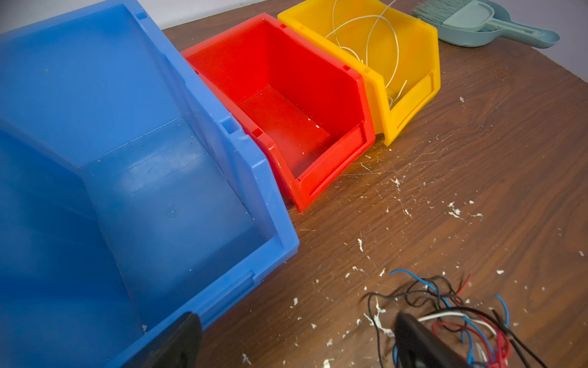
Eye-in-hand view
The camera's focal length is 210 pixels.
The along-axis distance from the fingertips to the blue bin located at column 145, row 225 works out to 5 in.
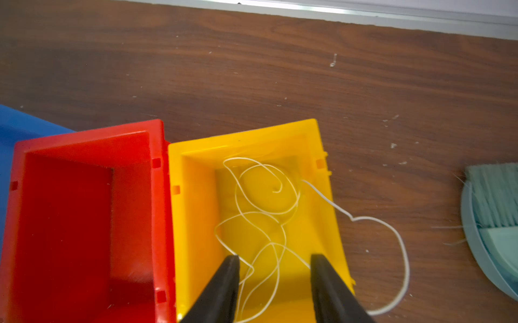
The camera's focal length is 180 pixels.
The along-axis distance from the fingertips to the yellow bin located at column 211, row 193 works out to 4 in.
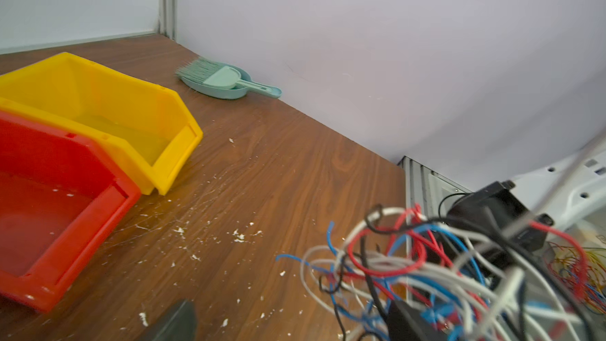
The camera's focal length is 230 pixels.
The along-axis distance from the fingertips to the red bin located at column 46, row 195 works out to 6 in.
